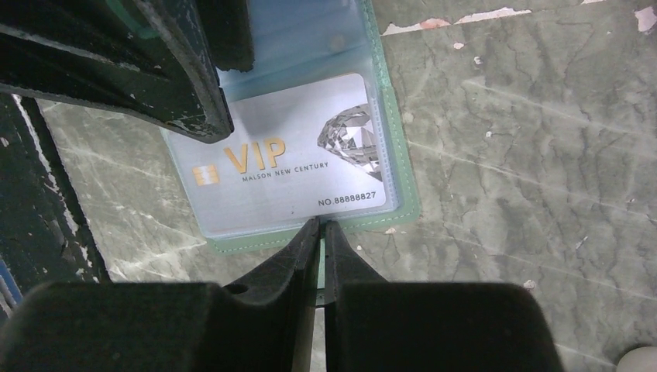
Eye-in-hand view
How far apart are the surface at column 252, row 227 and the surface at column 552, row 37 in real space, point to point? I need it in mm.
140

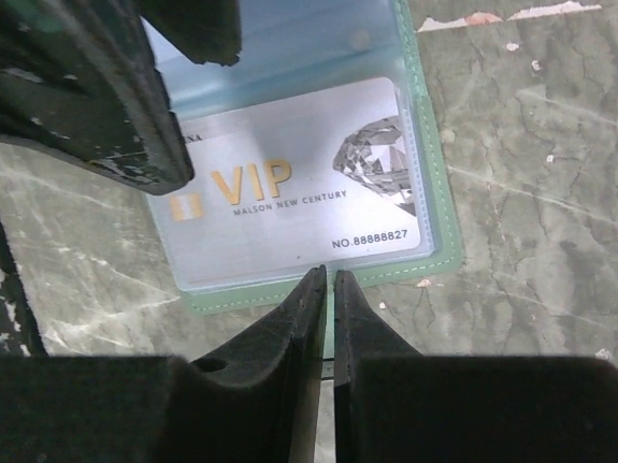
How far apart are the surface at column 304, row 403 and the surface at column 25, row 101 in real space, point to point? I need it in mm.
71

